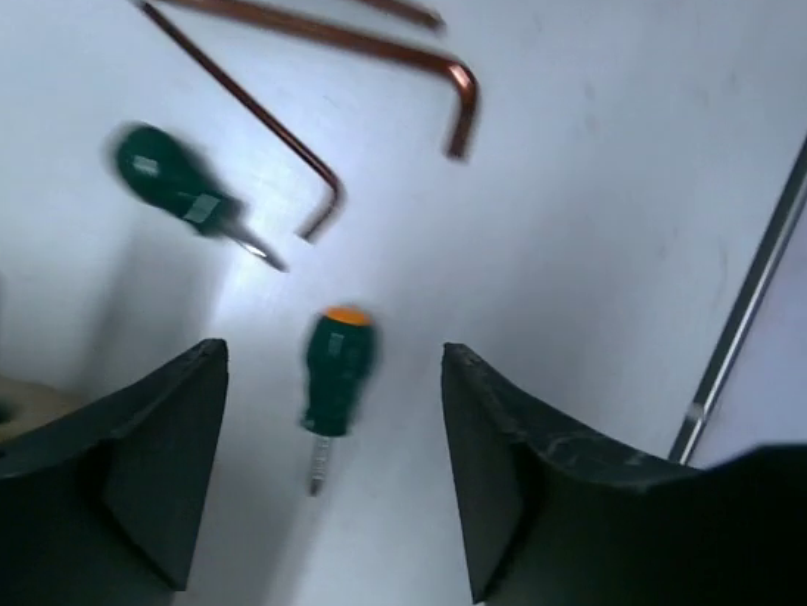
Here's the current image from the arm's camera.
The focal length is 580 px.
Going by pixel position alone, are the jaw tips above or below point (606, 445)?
Above.

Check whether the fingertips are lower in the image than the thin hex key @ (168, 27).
Yes.

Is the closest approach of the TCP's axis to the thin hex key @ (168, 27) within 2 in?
No.

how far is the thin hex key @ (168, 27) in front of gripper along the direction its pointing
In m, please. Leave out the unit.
0.203

